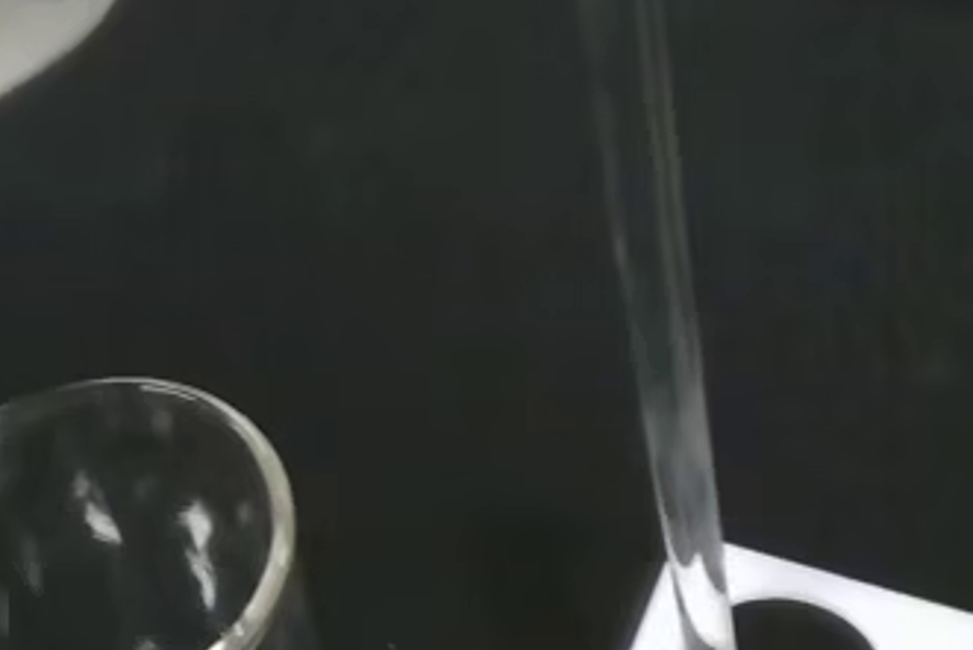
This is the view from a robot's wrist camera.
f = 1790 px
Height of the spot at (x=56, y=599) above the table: 5.7 cm
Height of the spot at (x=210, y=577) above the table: 5.5 cm
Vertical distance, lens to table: 34.3 cm
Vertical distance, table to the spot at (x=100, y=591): 5.3 cm
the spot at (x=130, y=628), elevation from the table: 4.1 cm
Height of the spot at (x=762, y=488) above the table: 0.0 cm
